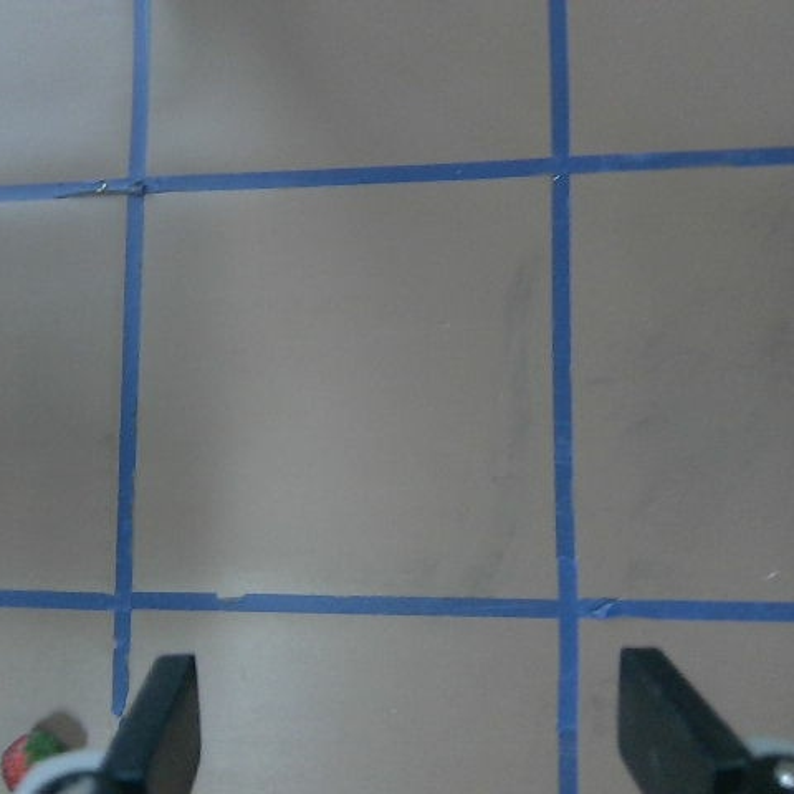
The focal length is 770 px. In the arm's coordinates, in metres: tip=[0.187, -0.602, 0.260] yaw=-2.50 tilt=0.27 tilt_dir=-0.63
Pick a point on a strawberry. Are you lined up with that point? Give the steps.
Strawberry: at (37, 745)
Going straight down, the gripper lands at: (416, 580)
Error right in the image ≈ -0.207 m
Error up in the image ≈ -0.085 m
Image right, in the arm's axes = (cos(yaw), sin(yaw)) = (cos(-2.50), sin(-2.50)) = (-0.801, -0.598)
Image up, in the arm's axes = (-sin(yaw), cos(yaw)) = (0.598, -0.801)
Move = error right × image right + error up × image up = -0.207 × (-0.801, -0.598) + (-0.085) × (0.598, -0.801) = (0.115, 0.192) m
New position = tip + move = (0.187, -0.602) + (0.115, 0.192) = (0.302, -0.410) m
Length of the move = √(0.115² + 0.192²) = 0.224 m
Lined up (within 0.02 m)? 0.224 ≥ 0.02, so no
